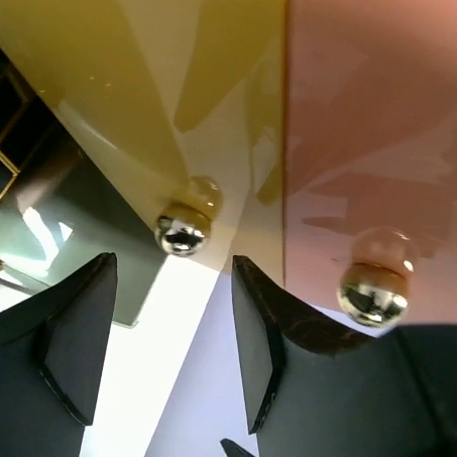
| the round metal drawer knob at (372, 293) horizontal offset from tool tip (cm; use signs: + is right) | +6.5 |
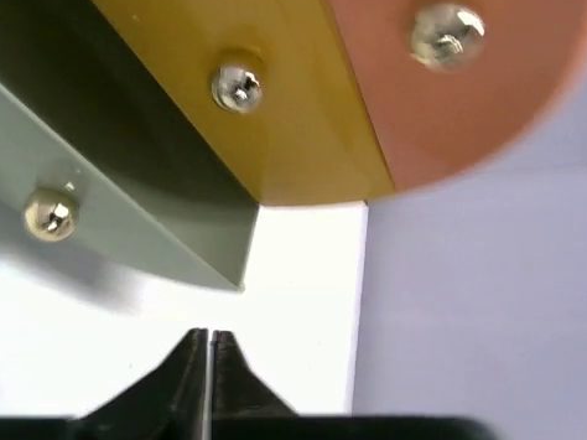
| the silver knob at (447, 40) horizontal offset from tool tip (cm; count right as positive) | +7.3 |
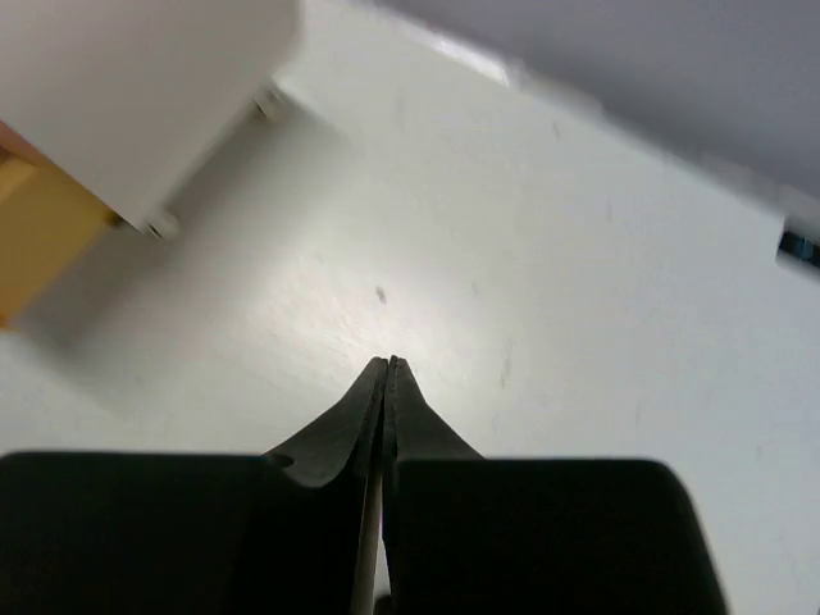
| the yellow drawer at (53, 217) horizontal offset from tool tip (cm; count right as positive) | -16.9 |
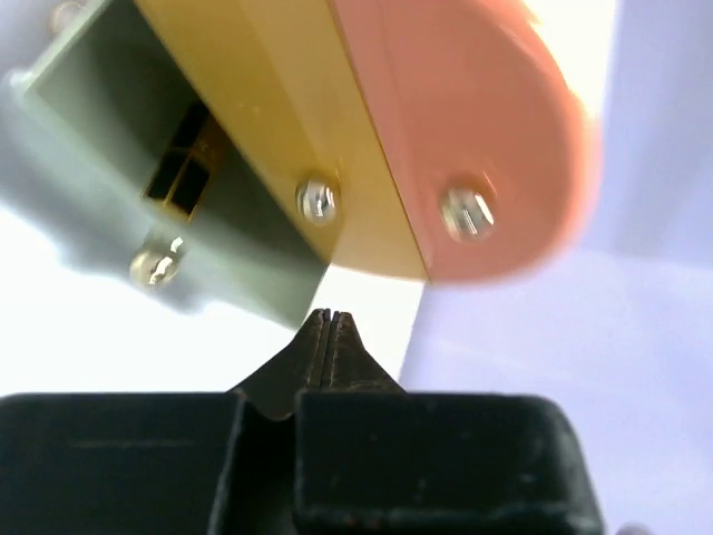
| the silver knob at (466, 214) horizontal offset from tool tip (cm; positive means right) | +5.6 |
